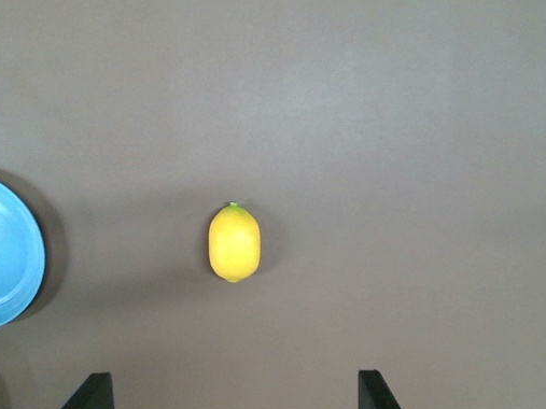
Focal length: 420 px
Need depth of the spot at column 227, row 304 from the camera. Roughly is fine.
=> Along the camera's viewing axis, the spot at column 227, row 304 is 528 mm out.
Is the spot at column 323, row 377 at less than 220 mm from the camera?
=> No.
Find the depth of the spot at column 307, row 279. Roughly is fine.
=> In camera coordinates, the spot at column 307, row 279 has a depth of 529 mm.
